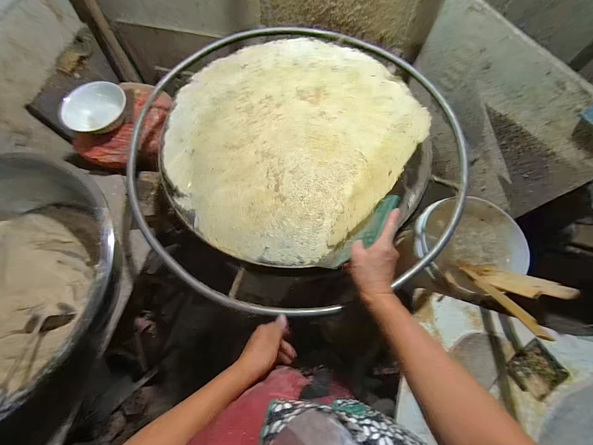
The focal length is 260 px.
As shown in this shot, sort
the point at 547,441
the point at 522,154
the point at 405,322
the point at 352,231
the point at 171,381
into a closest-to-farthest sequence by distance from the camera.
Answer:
the point at 405,322 → the point at 352,231 → the point at 547,441 → the point at 522,154 → the point at 171,381

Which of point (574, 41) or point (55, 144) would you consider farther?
point (55, 144)

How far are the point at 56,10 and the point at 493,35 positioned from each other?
1365 millimetres

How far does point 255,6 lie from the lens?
90.3cm

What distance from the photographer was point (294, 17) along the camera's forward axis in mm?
891

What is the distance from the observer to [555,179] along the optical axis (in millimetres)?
688

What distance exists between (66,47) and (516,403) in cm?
169.0

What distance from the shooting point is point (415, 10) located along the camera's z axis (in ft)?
2.63

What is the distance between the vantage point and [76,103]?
2.600ft

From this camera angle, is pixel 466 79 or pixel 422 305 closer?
pixel 422 305

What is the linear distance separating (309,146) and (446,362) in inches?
19.15

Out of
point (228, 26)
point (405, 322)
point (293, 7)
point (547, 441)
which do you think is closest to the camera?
point (405, 322)

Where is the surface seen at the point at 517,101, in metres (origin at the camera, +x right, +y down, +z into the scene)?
(0.591, -0.322, 0.698)

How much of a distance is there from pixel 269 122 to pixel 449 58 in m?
0.62

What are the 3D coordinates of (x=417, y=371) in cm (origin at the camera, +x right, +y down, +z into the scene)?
(15.2, 18.8, 32.9)

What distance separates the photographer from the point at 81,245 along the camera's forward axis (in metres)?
0.75

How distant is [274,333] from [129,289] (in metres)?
0.48

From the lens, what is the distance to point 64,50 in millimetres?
924

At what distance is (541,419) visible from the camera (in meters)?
0.56

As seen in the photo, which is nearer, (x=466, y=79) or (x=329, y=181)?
(x=329, y=181)

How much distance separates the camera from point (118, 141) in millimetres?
812

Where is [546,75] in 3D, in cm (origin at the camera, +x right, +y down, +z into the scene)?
(60.0, -35.2, 62.6)

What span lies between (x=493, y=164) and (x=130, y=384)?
1603mm
